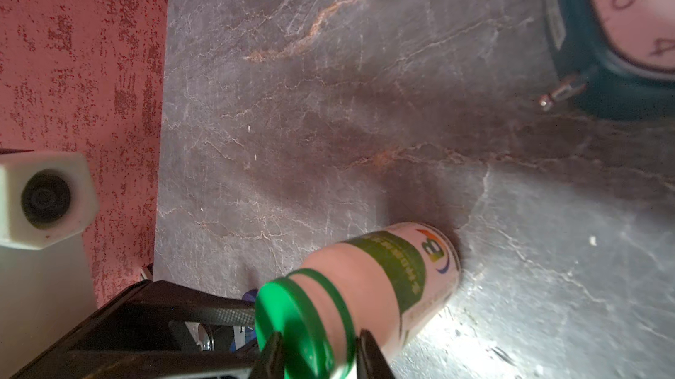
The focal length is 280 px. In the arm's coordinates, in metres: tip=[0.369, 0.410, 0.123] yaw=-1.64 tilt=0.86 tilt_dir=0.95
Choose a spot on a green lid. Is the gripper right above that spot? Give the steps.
Green lid: at (287, 313)
Spot straight below the gripper: (314, 349)
Offset right in the image ≈ -0.003 m
Offset up in the image ≈ 0.014 m
Image right, in the arm's axes = (cos(yaw), sin(yaw)) = (cos(-1.64), sin(-1.64)) = (-0.069, -0.998)
Image up, in the arm's axes = (-sin(yaw), cos(yaw)) = (0.998, -0.069)
Move = offset right × image right + offset up × image up = -0.003 × (-0.069, -0.998) + 0.014 × (0.998, -0.069) = (0.014, 0.002) m
New position = tip + move = (0.369, 0.410) + (0.014, 0.002) = (0.383, 0.412) m
Length of the move = √(0.014² + 0.002²) = 0.014 m
Lined up (within 0.02 m)? 0.014 < 0.02, so yes
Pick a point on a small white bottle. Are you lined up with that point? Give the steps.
Small white bottle: at (375, 282)
Spot straight below the gripper: (314, 349)
Offset right in the image ≈ 0.010 m
Offset up in the image ≈ 0.018 m
Image right, in the arm's axes = (cos(yaw), sin(yaw)) = (cos(-1.64), sin(-1.64)) = (-0.069, -0.998)
Image up, in the arm's axes = (-sin(yaw), cos(yaw)) = (0.998, -0.069)
Move = offset right × image right + offset up × image up = 0.010 × (-0.069, -0.998) + 0.018 × (0.998, -0.069) = (0.017, -0.011) m
New position = tip + move = (0.369, 0.410) + (0.017, -0.011) = (0.386, 0.399) m
Length of the move = √(0.017² + (-0.011)²) = 0.02025 m
Lined up (within 0.02 m)? 0.02025 ≥ 0.02, so no
